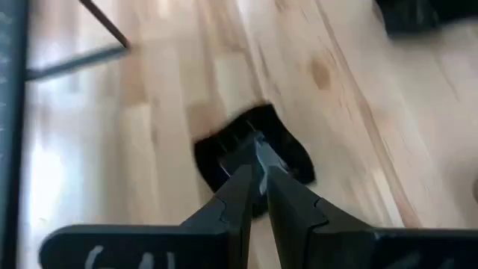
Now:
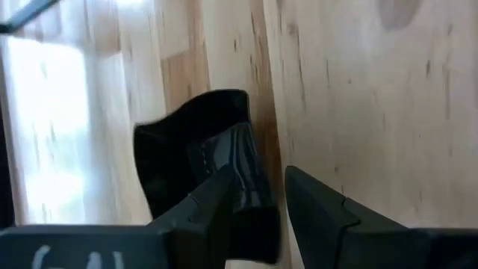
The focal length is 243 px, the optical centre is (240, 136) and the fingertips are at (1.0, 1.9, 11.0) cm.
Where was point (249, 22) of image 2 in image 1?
[249, 83]
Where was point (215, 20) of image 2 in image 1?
[227, 84]
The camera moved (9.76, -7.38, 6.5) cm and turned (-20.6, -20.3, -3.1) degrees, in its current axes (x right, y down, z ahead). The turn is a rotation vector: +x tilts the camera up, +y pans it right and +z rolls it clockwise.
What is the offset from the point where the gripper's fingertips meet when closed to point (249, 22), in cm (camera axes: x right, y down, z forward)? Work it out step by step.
Same point in image 1: (249, 83)
Lens distortion: small
With the camera's turn undone = (249, 83) rotated by (20.6, 20.3, 3.1) degrees = (358, -29)
Disparity in x = 358 - 249 = 109 px
Pixels from centre = 358 - 240 = 118 px
Depth = (focal length × move right - pixels from centre × move ahead) / disparity = (243 × 9.76 - 118 × 6.5) / 109 = (2371.68 - 767) / 109 = 1604.68 / 109 = 14.7 cm
Right of the camera = (x - centre x) × depth / focal length = (249 - 240) × 14.7 / 243 = 0.5 cm
Down from the camera = (y - centre y) × depth / focal length = (22 - 136) × 14.7 / 243 = -6.9 cm
From the fingertips = (right, down, depth) - fingertips = (0.5, -6.9, 14.7) - (1.0, 1.9, 11.0) = (-0.5, -8.8, 3.7) cm
Is that point where the fingertips would close? no
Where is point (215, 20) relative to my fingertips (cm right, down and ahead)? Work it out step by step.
Same point in image 1: (227, 84)
Lens distortion: small
With the camera's turn undone = (227, 84) rotated by (20.6, 20.3, 3.1) degrees = (328, -25)
Disparity in x = 328 - 215 = 113 px
Pixels from centre = 328 - 240 = 88 px
Depth = (focal length × move right - pixels from centre × move ahead) / disparity = (243 × 9.76 - 88 × 6.5) / 113 = (2371.68 - 572) / 113 = 1799.68 / 113 = 15.9 cm
Right of the camera = (x - centre x) × depth / focal length = (215 - 240) × 15.9 / 243 = -1.6 cm
Down from the camera = (y - centre y) × depth / focal length = (20 - 136) × 15.9 / 243 = -7.6 cm
From the fingertips = (right, down, depth) - fingertips = (-1.6, -7.6, 15.9) - (1.0, 1.9, 11.0) = (-2.6, -9.5, 4.9) cm
Is that point where the fingertips would close? no
